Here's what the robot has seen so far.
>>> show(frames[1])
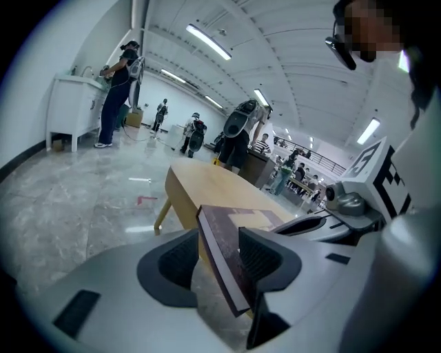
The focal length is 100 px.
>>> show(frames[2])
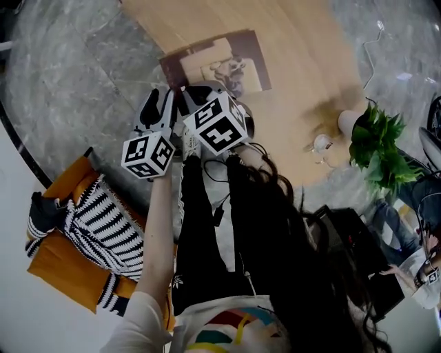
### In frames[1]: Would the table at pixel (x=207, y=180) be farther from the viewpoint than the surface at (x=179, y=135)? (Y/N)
N.

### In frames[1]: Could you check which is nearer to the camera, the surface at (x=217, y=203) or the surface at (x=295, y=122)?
The surface at (x=217, y=203).

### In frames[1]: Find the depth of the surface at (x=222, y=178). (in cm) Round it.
About 49 cm.

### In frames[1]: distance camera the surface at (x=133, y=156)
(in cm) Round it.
About 121 cm.

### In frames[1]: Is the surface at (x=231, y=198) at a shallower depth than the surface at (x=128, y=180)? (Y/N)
Y.

